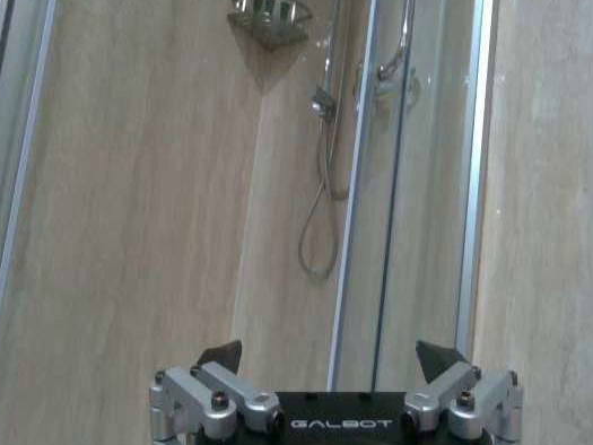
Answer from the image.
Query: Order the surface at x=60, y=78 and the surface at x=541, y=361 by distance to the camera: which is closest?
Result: surface at x=541, y=361
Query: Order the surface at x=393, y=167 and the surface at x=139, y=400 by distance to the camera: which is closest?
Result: surface at x=393, y=167
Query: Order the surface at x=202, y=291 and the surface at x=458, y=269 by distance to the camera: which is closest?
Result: surface at x=458, y=269
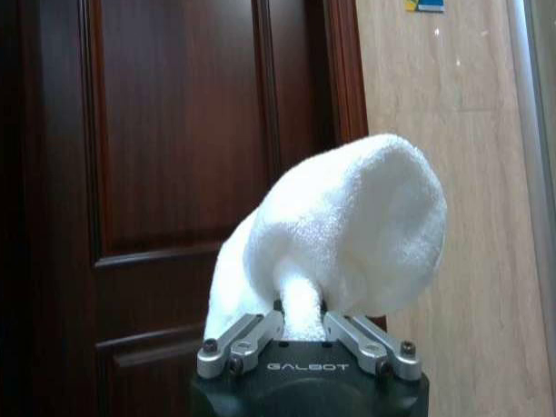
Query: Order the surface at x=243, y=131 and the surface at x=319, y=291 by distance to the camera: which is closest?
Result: surface at x=319, y=291
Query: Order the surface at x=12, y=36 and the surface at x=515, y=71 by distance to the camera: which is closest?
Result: surface at x=12, y=36
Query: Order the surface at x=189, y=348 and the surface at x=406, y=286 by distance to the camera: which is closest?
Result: surface at x=406, y=286
